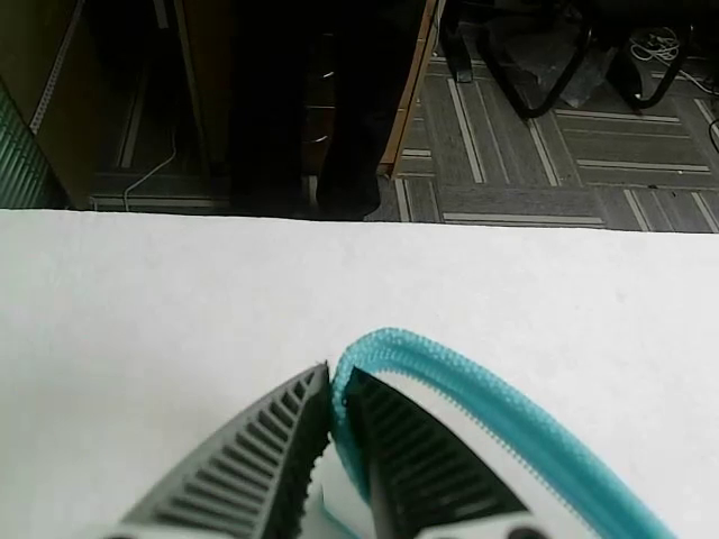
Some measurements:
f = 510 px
Q: camera to point 597,54 distance pls
A: 1.66m
Q: In this picture, how far from the camera is point 173,162?
A: 1.36m
Q: Along the viewing direction, how far away is point 375,391?
A: 0.12m
Q: Is it more than 0.5m from the camera to point 592,370? True or false?
A: False
Q: Which one's nearer, point 601,113 or point 447,518?
A: Point 447,518
